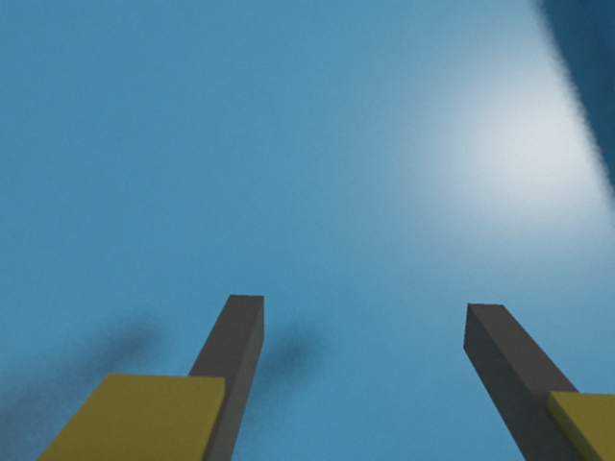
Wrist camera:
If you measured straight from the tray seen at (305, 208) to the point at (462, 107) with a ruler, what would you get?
0.067 m or so.
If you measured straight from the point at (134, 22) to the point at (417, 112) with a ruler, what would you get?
0.101 m or so.
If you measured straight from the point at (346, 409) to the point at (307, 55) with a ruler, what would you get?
0.122 m or so.
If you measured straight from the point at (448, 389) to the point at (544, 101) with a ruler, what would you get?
0.108 m or so.
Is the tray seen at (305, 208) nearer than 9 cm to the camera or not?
No
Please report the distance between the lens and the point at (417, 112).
The point at (417, 112) sits about 0.183 m away.
